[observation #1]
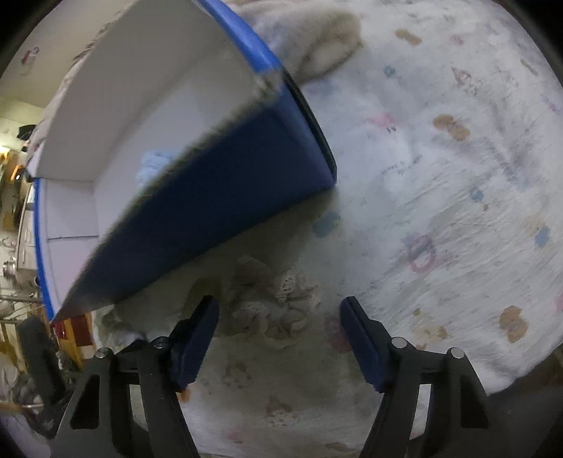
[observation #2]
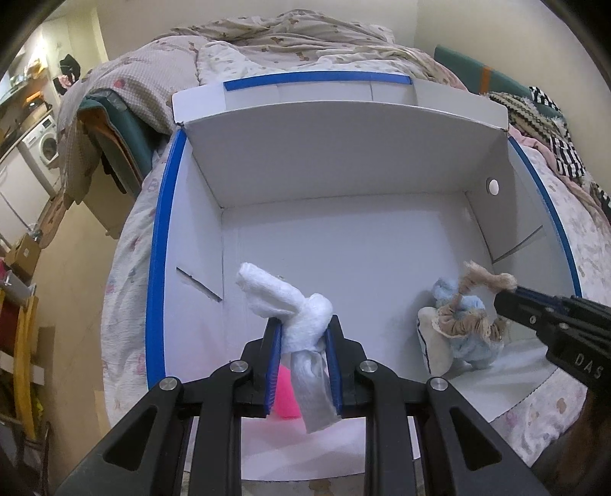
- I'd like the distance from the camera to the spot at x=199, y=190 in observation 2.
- The distance between the camera and the spot at x=199, y=190 in observation 2 comes out to 18.4 centimetres.
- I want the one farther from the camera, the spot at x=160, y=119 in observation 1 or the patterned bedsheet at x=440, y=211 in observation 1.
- Given the spot at x=160, y=119 in observation 1 and the patterned bedsheet at x=440, y=211 in observation 1, the farther one from the lens is the spot at x=160, y=119 in observation 1.
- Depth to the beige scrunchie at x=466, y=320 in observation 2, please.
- From where the picture was taken, the beige scrunchie at x=466, y=320 in observation 2 is about 14.8 centimetres away.
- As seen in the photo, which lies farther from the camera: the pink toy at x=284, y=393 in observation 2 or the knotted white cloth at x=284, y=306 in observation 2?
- Depth comparison of the pink toy at x=284, y=393 in observation 2 and the knotted white cloth at x=284, y=306 in observation 2: the farther is the pink toy.
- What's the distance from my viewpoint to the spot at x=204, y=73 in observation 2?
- The spot at x=204, y=73 in observation 2 has a depth from the camera of 54.5 centimetres.
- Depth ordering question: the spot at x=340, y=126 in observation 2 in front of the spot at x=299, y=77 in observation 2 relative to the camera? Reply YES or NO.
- YES
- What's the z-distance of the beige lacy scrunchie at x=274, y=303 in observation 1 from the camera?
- The beige lacy scrunchie at x=274, y=303 in observation 1 is at a depth of 14.4 centimetres.
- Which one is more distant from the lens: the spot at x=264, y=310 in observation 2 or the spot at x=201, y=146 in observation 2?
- Seen from the camera, of the spot at x=264, y=310 in observation 2 and the spot at x=201, y=146 in observation 2 the further one is the spot at x=201, y=146 in observation 2.
